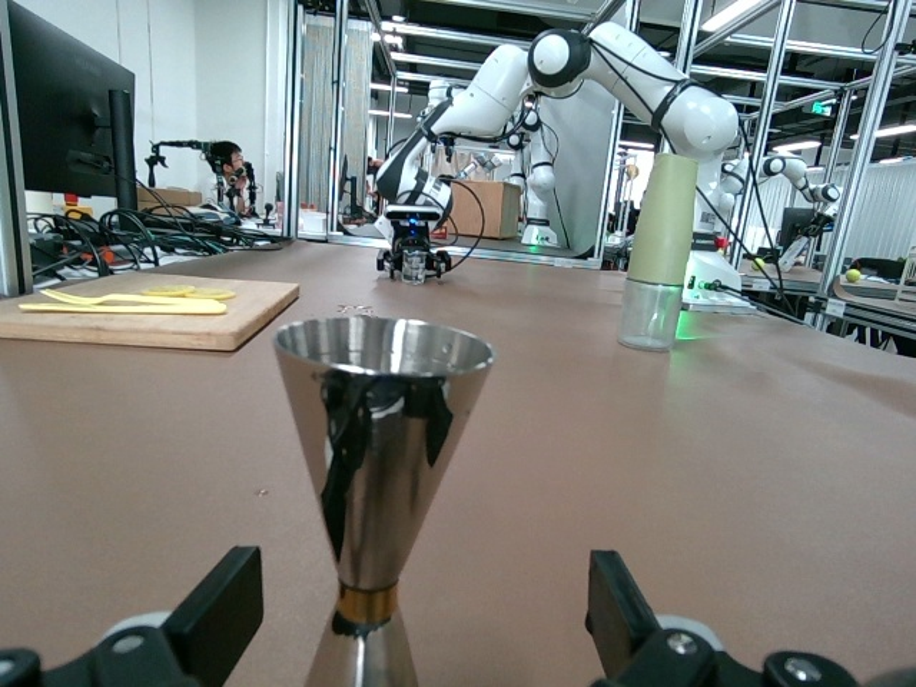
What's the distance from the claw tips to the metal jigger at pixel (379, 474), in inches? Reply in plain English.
Straight-line range from the fingertips to the metal jigger at pixel (379, 474): 2.7 inches.
